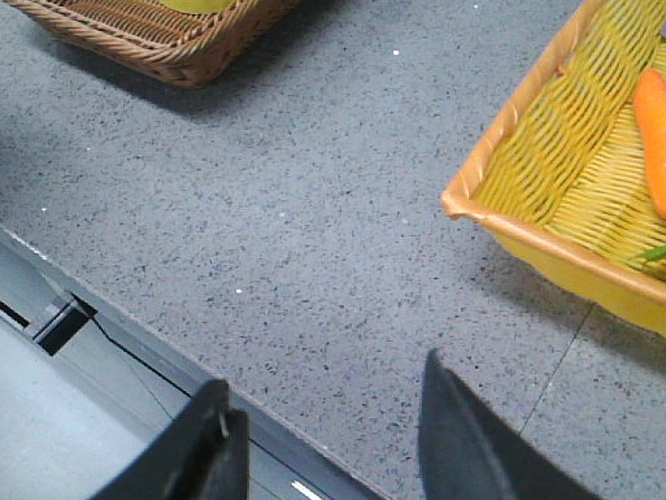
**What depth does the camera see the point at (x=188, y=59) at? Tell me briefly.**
17.0 inches, roughly.

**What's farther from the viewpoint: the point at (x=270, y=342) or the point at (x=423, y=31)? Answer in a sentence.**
It would be the point at (x=423, y=31).

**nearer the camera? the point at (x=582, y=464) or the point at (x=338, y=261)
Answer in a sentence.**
The point at (x=582, y=464) is closest.

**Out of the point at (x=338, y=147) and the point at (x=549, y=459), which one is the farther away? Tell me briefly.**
The point at (x=338, y=147), by depth.

